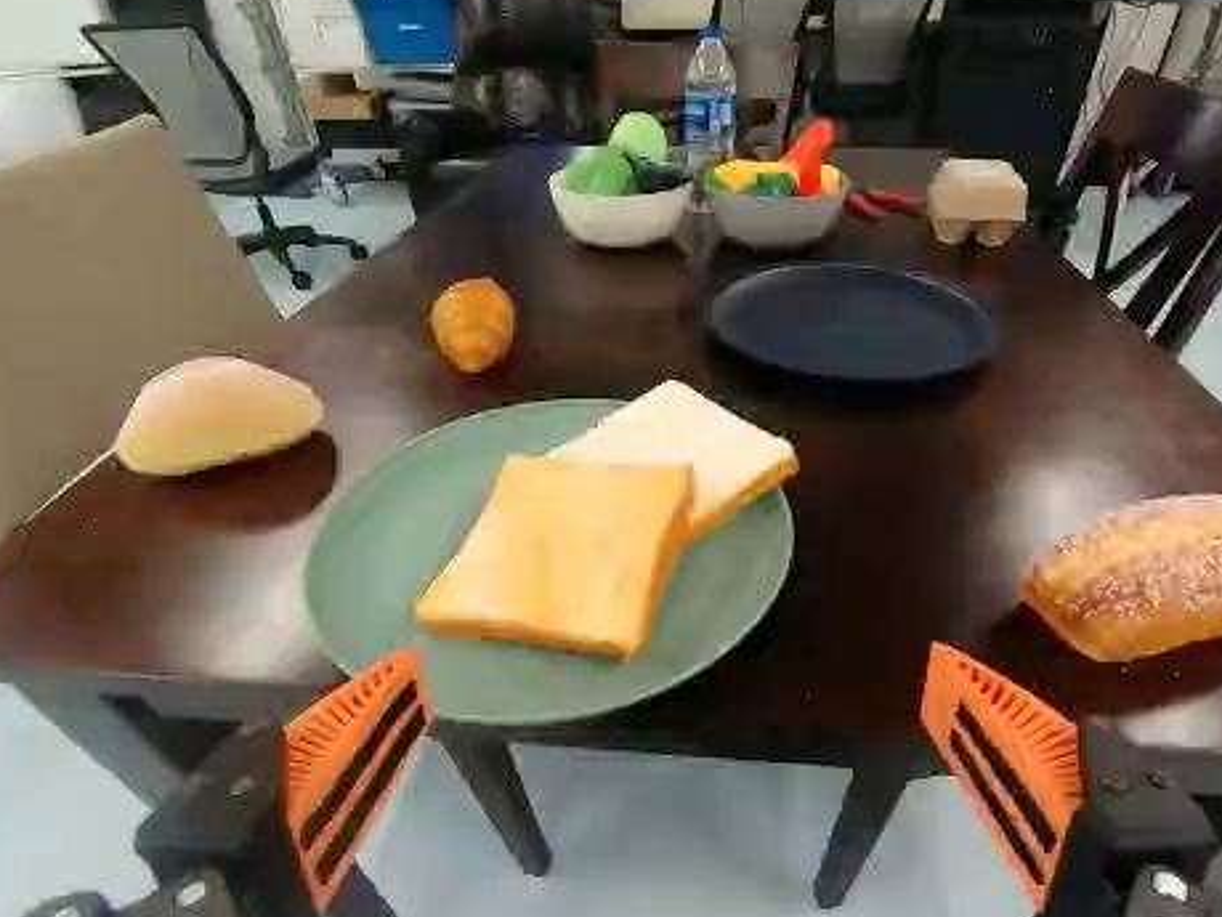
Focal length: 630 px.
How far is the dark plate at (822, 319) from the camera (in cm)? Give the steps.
Physical span ≈ 24.1 cm
Opposite edges: (710, 309), (996, 335)
Apparent span = sqrt((996 - 710)^2 + (335 - 309)^2) = 287 px
Distance = focal length * physical span / apparent span = 630 * 24.1 / 287 = 52.9 cm
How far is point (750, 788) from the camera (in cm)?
94.0
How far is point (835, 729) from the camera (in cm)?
26.4
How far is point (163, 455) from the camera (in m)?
0.363
